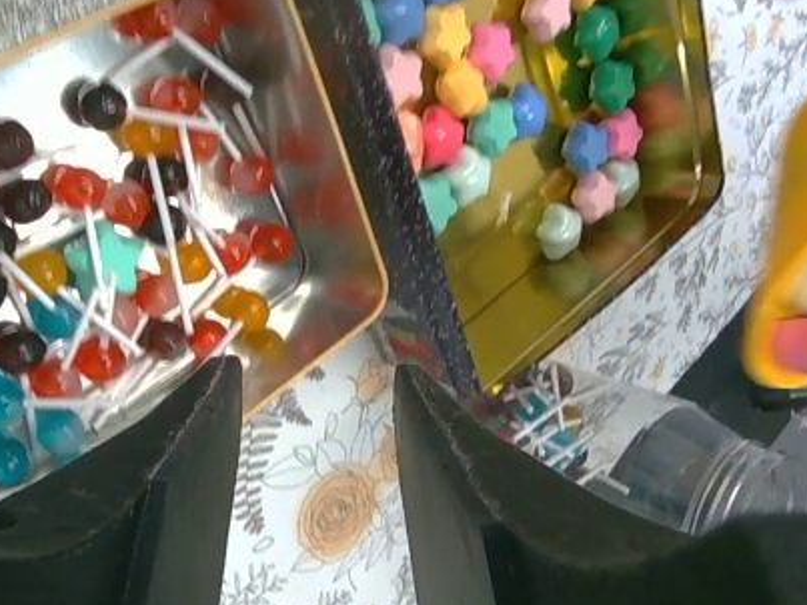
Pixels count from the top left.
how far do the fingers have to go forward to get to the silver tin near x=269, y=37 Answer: 12.1 cm in the pointing direction.
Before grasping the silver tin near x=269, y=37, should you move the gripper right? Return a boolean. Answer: false
